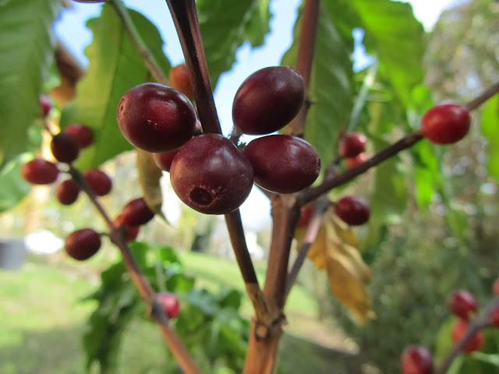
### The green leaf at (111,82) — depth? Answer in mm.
approximately 205 millimetres

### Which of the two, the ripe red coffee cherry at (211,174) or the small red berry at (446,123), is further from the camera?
the small red berry

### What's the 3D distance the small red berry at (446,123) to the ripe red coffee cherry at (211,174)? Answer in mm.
approximately 86 millimetres

